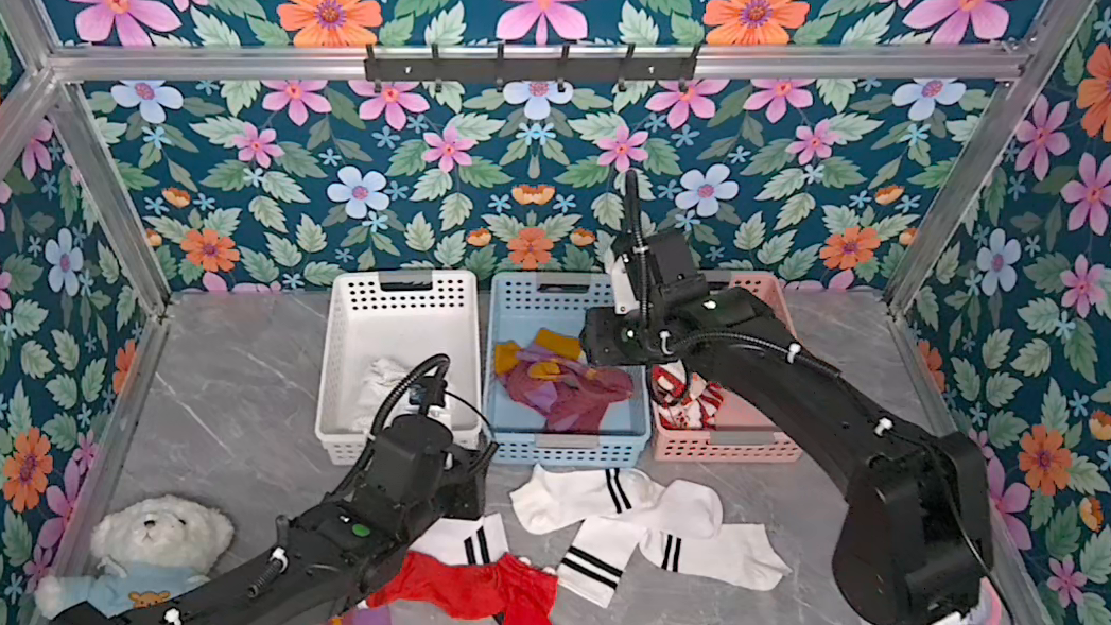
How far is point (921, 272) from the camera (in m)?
1.203
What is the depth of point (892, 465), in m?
0.540
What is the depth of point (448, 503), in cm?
75.7
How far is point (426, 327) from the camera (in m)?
1.171
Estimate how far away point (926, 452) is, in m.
0.547
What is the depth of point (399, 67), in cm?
93.5
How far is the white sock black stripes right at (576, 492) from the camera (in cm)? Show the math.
Physical size ≈ 16.8 cm
Endpoints: (512, 508), (640, 475)
Size in pixels = sqrt((640 - 512)^2 + (508 - 475)^2) = 132 px
Focal length ≈ 780 px
Depth = focal length * physical size / size in pixels = 780 * 16.8 / 132 = 99.3 cm
